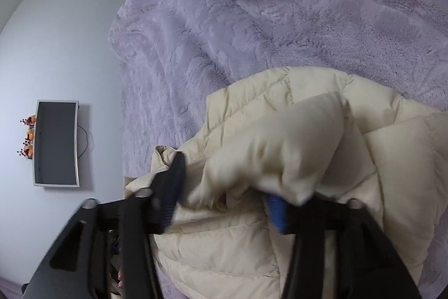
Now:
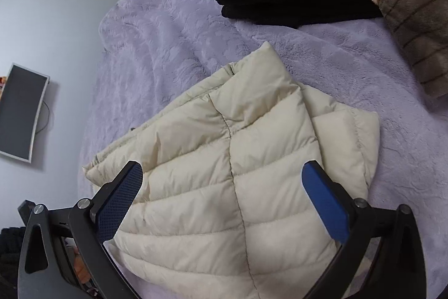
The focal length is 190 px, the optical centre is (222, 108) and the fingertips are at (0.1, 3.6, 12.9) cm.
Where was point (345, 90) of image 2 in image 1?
[408, 73]
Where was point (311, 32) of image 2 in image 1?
out of view
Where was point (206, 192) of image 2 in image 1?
[235, 233]
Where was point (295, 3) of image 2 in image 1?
out of view
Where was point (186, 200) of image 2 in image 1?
[215, 239]
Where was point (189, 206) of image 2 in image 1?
[218, 246]
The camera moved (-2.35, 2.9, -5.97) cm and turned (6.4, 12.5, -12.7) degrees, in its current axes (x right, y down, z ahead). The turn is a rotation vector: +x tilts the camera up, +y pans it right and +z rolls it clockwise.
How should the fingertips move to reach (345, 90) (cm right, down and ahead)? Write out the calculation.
Match in image 1: (408, 73)
Lens distortion: too large to triangulate
Estimated depth ≈ 15.3 cm
Right of the camera ≈ 11.8 cm
Down from the camera ≈ -1.8 cm
Offset = (right, down, depth) − fingertips = (11.8, -1.8, 15.3) − (0.1, 3.6, 12.9) = (11.7, -5.4, 2.4) cm
Between the fingers? no
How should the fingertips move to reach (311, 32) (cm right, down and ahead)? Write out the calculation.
Match in image 1: out of view, so can't triangulate
Estimated depth ≈ 20.8 cm
Right of the camera ≈ 11.3 cm
Down from the camera ≈ -9.6 cm
Offset = (right, down, depth) − fingertips = (11.3, -9.6, 20.8) − (0.1, 3.6, 12.9) = (11.2, -13.2, 7.9) cm
Between the fingers? no
